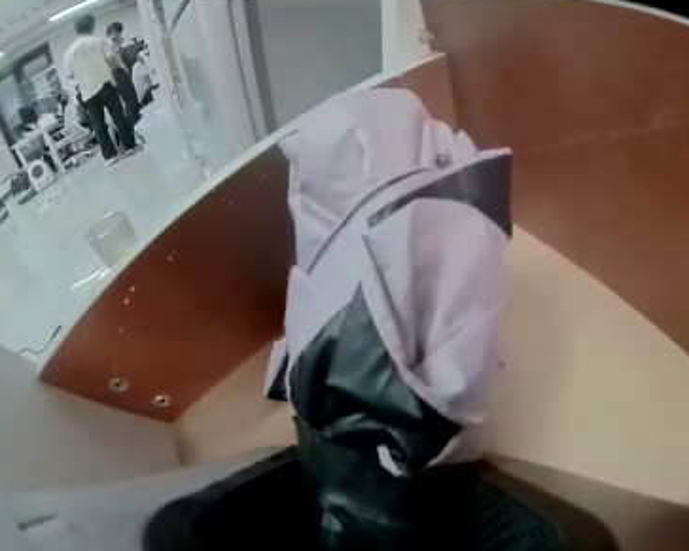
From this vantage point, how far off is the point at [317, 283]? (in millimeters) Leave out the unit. 80
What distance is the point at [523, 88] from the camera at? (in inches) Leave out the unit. 3.9
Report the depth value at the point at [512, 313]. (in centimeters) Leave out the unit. 13.3
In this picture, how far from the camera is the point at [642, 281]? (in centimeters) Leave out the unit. 9.6
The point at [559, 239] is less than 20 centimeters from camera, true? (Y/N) Y.
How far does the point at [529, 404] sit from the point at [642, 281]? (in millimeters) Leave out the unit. 84
